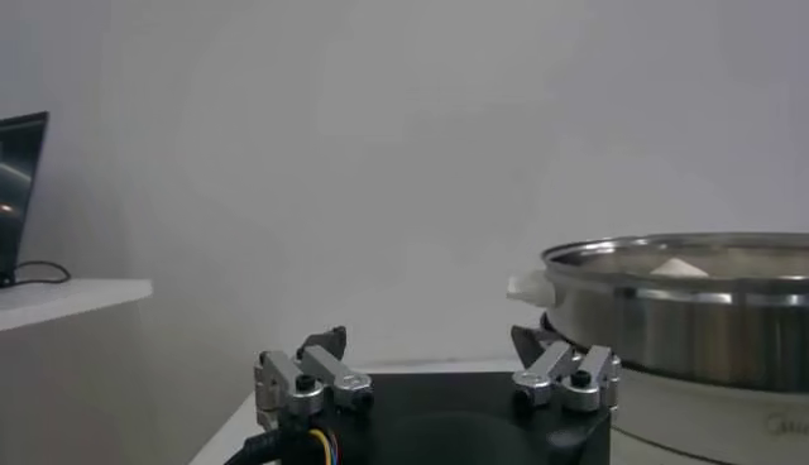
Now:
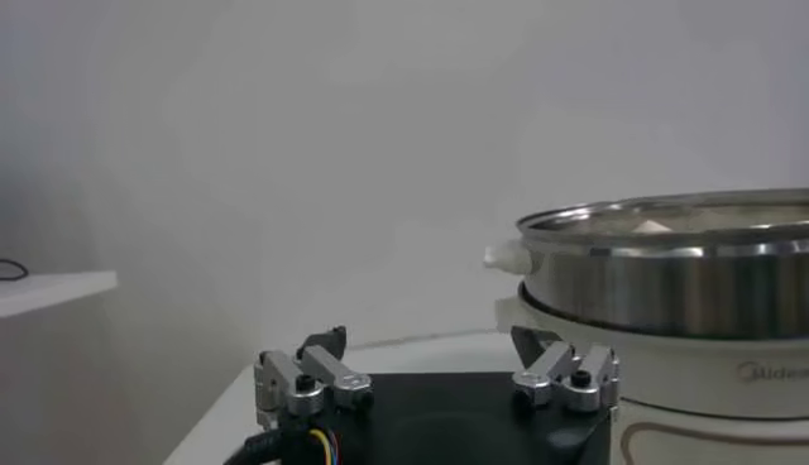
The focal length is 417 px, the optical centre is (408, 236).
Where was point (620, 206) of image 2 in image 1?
[646, 241]
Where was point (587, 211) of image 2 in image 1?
[612, 245]
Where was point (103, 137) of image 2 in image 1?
[145, 149]
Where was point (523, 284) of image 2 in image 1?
[546, 316]
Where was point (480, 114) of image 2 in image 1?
[508, 142]
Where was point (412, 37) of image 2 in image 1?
[444, 65]
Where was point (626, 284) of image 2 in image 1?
[651, 326]
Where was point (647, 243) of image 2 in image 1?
[675, 286]
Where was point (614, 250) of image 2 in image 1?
[641, 291]
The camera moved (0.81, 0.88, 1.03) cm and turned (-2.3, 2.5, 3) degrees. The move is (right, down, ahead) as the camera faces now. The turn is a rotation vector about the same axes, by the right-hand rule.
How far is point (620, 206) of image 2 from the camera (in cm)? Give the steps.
In image 1: (646, 241)
Lens distortion: small
With the camera's turn undone = (646, 241) rotated by (2.3, -2.5, -3) degrees = (622, 213)
Parallax in y = 213 − 206 = 7 px, too small to triangulate
Depth ≈ 50.8 cm
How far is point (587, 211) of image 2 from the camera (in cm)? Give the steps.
In image 1: (612, 245)
Lens distortion: small
With the camera's turn undone = (612, 245) rotated by (2.3, -2.5, -3) degrees = (590, 218)
Parallax in y = 218 − 211 = 7 px, too small to triangulate
Depth ≈ 50.2 cm
